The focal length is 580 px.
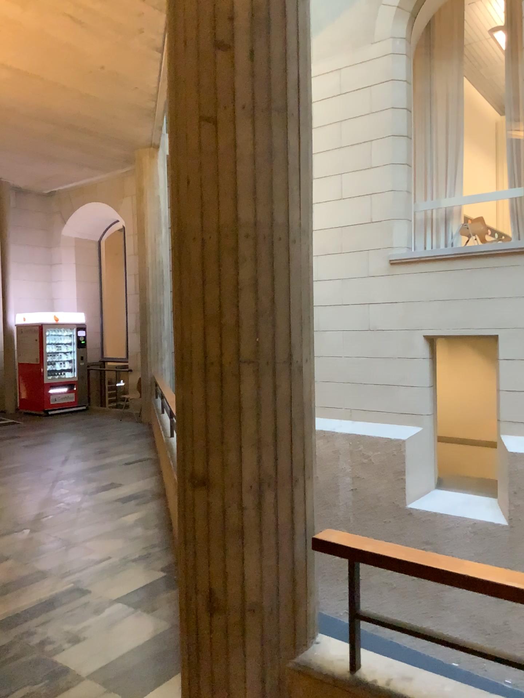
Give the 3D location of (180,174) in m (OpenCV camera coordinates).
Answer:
(-0.29, -0.59, 2.05)

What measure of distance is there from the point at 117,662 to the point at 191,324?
1897 millimetres

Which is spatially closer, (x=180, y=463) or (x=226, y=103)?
(x=226, y=103)

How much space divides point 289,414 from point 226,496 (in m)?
0.36

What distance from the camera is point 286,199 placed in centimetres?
201

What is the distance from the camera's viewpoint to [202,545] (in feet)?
6.77

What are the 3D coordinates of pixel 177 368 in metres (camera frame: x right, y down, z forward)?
(-0.31, 0.10, 2.13)

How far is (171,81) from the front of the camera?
206 centimetres

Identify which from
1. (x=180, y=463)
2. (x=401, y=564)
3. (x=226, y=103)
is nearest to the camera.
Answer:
(x=401, y=564)

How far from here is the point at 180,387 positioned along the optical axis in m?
2.11

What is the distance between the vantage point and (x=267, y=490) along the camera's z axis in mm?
2016

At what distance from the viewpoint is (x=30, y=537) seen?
176 inches

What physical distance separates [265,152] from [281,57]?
1.12 ft

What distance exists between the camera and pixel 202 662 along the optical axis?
2082 millimetres

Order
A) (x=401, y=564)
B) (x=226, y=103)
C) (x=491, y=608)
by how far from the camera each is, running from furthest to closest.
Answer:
(x=226, y=103) > (x=401, y=564) > (x=491, y=608)

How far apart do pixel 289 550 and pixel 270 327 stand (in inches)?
31.9

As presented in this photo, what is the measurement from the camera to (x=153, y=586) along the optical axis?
3.70 metres

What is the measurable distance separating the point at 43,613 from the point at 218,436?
214 centimetres

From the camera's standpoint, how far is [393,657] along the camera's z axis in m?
2.04

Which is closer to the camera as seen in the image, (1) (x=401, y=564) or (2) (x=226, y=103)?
(1) (x=401, y=564)

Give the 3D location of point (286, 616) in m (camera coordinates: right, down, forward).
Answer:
(0.09, 0.99, 2.09)

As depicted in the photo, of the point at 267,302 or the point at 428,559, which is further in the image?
the point at 267,302

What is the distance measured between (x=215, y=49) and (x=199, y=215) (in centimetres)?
56
